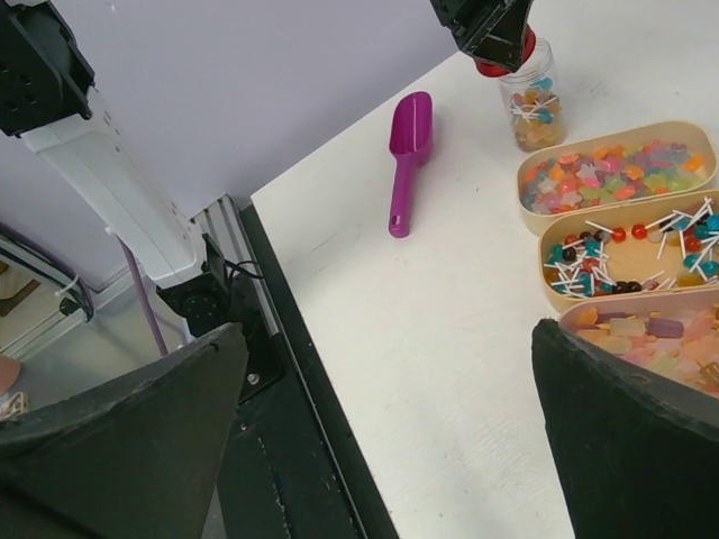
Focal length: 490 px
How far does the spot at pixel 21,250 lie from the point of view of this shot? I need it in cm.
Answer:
Roughly 76.4 centimeters from the viewpoint.
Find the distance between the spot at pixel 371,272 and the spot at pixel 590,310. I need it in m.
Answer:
They're about 0.270 meters apart.
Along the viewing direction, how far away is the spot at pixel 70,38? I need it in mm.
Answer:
Looks like 399 millimeters.
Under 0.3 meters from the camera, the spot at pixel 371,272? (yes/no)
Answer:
No
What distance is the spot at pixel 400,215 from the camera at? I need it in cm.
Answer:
60.6 centimeters or so.
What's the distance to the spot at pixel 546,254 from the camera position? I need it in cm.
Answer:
Roughly 47.8 centimeters.
